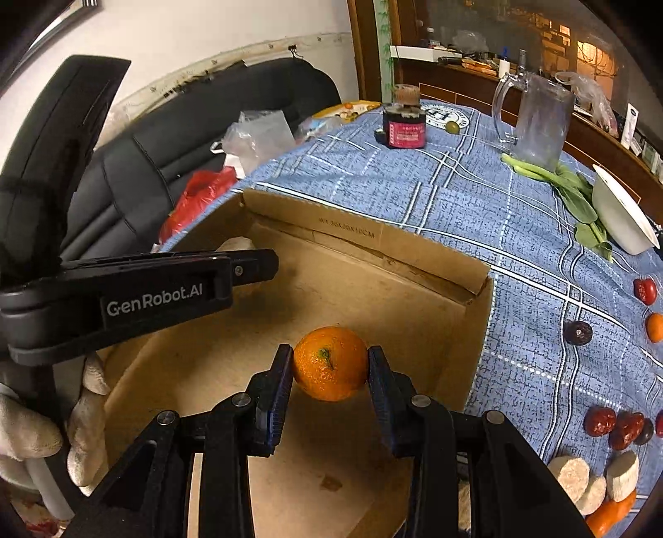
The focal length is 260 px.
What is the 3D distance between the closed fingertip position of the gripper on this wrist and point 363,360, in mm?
26

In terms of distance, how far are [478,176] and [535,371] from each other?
0.733ft

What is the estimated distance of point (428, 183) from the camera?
0.744ft

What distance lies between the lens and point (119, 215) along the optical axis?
2.160 ft

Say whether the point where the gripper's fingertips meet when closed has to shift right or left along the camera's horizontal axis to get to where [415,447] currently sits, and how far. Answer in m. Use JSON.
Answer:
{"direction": "right", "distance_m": 0.027}

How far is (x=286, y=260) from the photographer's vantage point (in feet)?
0.626

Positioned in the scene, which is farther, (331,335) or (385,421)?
(331,335)

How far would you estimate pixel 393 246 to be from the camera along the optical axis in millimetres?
160

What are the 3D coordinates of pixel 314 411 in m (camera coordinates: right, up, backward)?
(-0.007, -0.069, -0.126)

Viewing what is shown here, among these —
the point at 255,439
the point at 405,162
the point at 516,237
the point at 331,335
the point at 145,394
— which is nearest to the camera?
the point at 255,439

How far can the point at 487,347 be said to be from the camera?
136 mm

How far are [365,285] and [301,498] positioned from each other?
5.44 inches

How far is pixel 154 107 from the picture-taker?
662 millimetres

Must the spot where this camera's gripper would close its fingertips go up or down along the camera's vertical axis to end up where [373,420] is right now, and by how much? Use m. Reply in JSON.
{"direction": "down", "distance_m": 0.035}

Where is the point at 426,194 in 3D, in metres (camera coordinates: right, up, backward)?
(0.091, 0.083, -0.211)

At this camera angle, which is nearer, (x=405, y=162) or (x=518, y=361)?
(x=518, y=361)

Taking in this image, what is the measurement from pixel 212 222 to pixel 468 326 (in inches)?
7.91

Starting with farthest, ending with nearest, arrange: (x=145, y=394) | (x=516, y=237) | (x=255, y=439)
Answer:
1. (x=516, y=237)
2. (x=145, y=394)
3. (x=255, y=439)

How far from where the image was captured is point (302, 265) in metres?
0.187

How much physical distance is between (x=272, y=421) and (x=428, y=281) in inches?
5.14

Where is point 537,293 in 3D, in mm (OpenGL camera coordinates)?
(162, -6, -147)

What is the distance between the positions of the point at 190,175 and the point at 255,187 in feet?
2.389

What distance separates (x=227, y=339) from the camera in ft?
0.516

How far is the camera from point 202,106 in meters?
0.701

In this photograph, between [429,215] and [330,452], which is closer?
[330,452]

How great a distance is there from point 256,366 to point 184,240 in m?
0.112

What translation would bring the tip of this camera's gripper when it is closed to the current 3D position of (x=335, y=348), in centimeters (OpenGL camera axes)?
(0.2, 1.0, 2.3)
